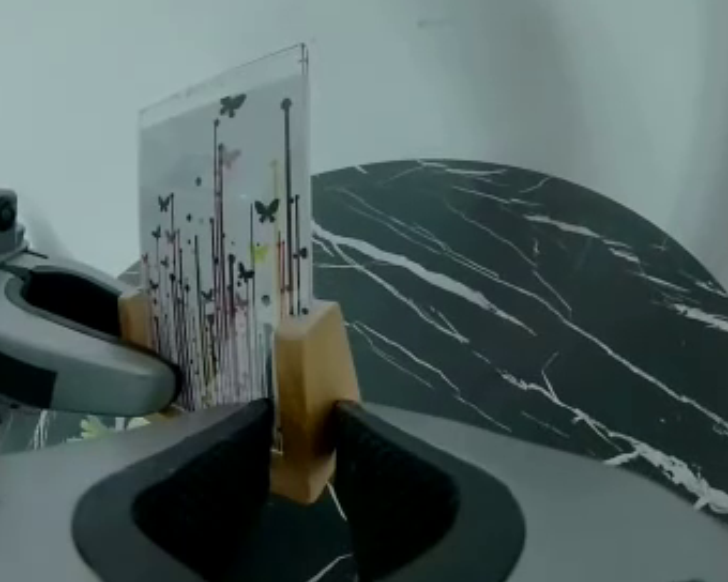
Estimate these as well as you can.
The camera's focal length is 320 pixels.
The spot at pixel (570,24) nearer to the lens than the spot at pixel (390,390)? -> no
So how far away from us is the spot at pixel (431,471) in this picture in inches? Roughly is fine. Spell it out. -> three inches
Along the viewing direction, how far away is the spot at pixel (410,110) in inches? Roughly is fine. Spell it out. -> nineteen inches
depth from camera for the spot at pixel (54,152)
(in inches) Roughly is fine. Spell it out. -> twenty-three inches
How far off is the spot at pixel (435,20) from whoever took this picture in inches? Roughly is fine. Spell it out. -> fifteen inches
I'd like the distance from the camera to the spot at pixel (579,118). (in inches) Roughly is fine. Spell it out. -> seventeen inches
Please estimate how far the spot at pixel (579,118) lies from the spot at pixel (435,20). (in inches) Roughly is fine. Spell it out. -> eleven inches
